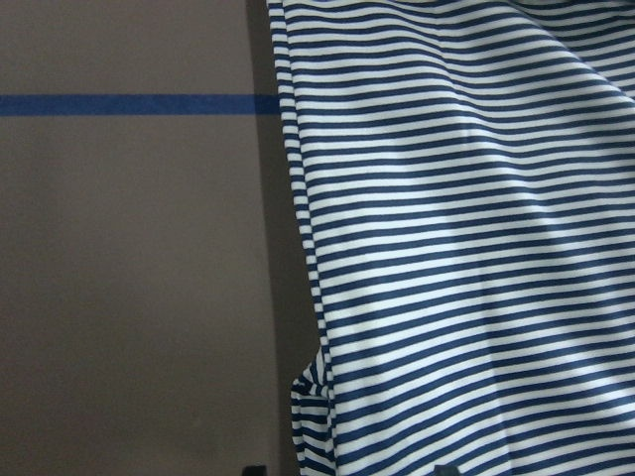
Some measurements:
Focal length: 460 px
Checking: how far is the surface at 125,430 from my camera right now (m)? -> About 0.181 m
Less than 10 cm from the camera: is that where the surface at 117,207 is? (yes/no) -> No
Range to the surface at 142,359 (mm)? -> About 187 mm
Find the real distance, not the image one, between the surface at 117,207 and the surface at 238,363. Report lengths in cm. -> About 8.4 cm
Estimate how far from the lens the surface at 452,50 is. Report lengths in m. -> About 0.224 m
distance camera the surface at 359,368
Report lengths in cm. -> About 17.6 cm
